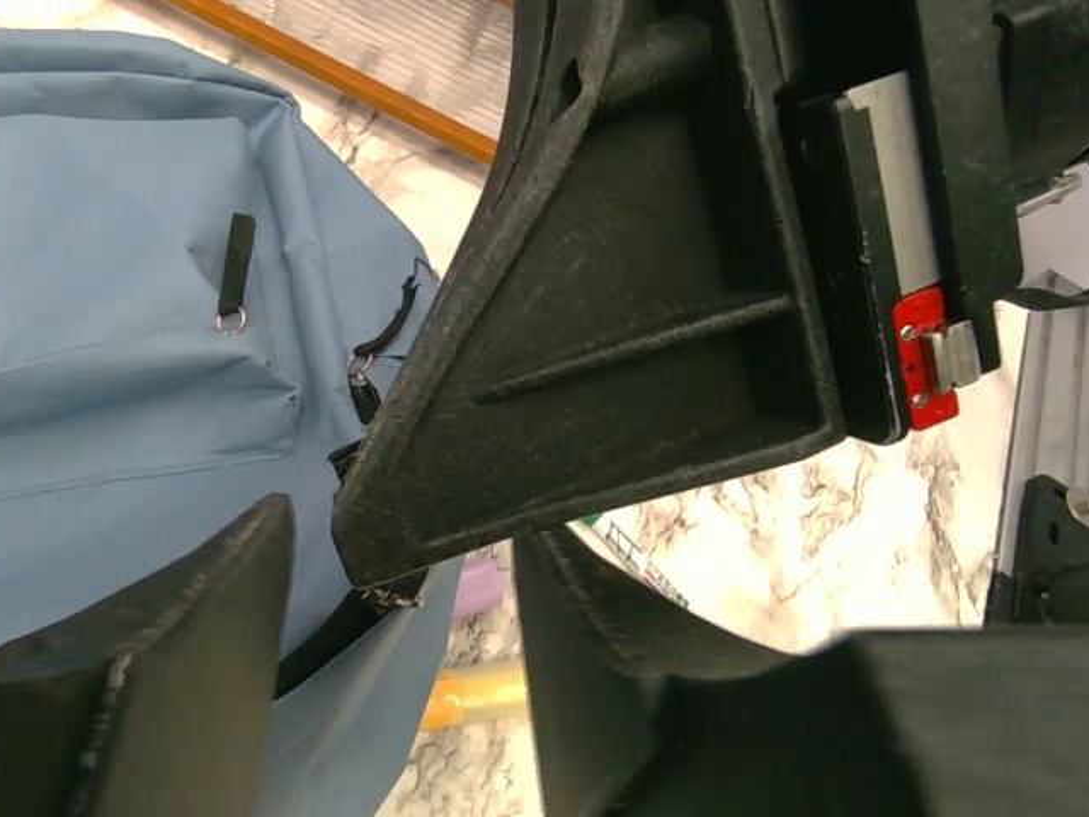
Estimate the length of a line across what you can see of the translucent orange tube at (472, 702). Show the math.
True size ≈ 2.3 cm
Endpoints: (467, 668), (476, 721)
Size in pixels = √((476 − 467)² + (721 − 668)²) = 54 px
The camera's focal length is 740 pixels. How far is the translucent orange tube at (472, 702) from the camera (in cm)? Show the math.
Depth = focal length × true size ÷ size in pixels = 740 × 2.3 ÷ 54 = 31.5 cm
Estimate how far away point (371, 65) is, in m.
0.51
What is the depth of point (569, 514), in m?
0.12
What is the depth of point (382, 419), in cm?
12.2
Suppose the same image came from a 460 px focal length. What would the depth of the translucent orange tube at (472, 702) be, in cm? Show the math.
Depth = focal length × true size ÷ size in pixels = 460 × 2.3 ÷ 54 = 19.6 cm
